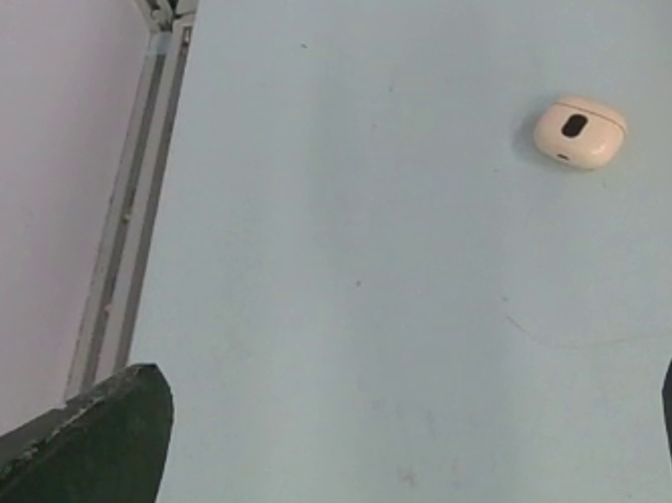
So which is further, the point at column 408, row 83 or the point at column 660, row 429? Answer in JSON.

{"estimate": "point at column 408, row 83"}

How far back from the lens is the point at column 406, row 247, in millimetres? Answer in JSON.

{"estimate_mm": 529}

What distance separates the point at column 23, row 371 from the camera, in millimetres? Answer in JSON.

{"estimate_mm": 554}

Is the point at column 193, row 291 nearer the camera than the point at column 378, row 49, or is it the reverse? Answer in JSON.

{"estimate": "point at column 193, row 291"}

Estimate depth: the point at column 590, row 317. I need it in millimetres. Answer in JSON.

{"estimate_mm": 466}

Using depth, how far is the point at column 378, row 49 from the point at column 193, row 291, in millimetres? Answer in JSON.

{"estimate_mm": 231}

